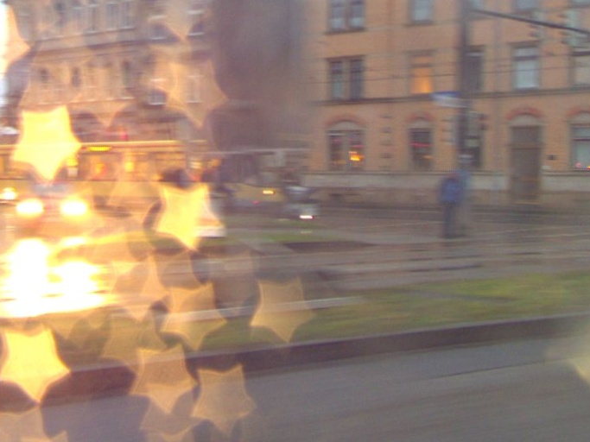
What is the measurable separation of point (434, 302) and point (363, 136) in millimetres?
36641

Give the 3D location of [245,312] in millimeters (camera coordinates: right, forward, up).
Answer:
(-421, 7191, -726)

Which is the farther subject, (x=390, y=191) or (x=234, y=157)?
(x=390, y=191)

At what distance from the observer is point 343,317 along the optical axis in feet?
24.1

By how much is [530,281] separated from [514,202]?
31032 mm

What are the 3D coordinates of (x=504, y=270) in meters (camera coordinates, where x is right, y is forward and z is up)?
(2.40, 11.03, -0.55)

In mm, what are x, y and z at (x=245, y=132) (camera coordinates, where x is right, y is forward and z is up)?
(-456, 7879, 780)

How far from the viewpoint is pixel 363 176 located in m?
44.6

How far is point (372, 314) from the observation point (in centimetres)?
757

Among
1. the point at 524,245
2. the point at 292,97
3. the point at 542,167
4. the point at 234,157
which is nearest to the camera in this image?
the point at 292,97

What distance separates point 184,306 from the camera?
7.17 metres

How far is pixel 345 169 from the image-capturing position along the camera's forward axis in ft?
148

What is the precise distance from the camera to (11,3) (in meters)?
54.2

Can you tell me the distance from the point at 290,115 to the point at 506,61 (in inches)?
1409

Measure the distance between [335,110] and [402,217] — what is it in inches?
243

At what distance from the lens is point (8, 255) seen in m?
23.4

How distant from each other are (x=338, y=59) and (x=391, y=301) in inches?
1475

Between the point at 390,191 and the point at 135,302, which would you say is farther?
the point at 390,191

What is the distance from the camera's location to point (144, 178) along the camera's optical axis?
37.3 m

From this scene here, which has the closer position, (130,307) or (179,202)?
(130,307)

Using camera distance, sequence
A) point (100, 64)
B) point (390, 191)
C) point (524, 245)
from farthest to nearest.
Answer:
1. point (100, 64)
2. point (390, 191)
3. point (524, 245)

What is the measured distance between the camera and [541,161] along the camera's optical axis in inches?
1618

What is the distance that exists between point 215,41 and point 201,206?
11220 mm
